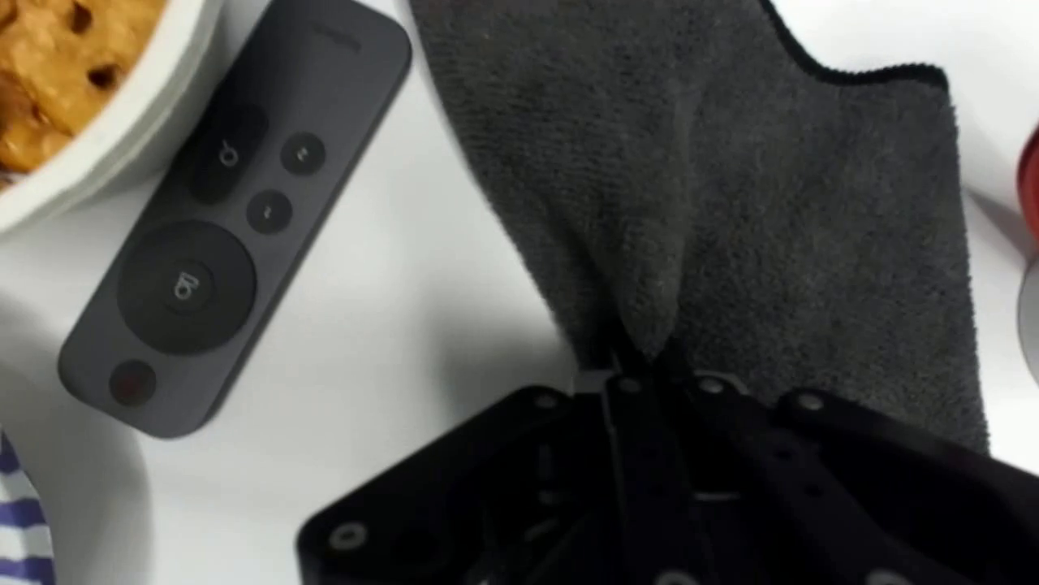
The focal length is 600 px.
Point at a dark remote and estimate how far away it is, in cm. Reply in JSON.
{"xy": [236, 212], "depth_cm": 17.3}
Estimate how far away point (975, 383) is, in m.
0.178
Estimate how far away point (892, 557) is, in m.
0.073
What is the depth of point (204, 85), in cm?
15.9
